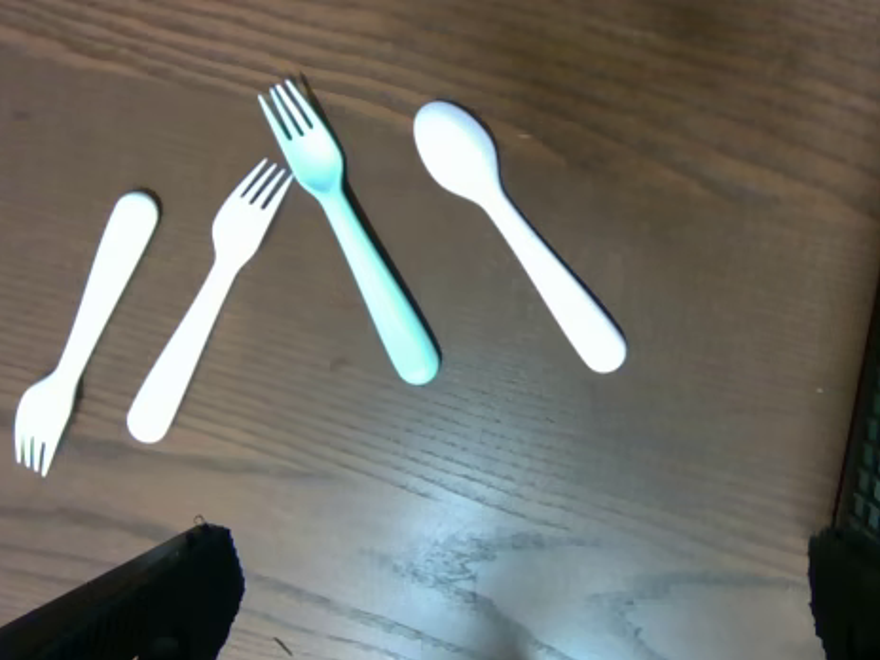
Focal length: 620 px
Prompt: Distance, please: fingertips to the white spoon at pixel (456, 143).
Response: 24.7 cm

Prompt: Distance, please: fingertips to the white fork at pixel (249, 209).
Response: 27.1 cm

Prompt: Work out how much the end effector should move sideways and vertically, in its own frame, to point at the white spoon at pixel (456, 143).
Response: 3.0 cm left; 2.7 cm up

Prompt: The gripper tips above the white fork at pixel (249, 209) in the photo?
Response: no

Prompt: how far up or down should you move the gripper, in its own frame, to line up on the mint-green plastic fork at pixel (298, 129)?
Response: 3.3 cm up

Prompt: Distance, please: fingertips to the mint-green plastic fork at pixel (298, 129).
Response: 27.3 cm

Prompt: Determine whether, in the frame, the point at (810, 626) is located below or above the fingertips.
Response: below

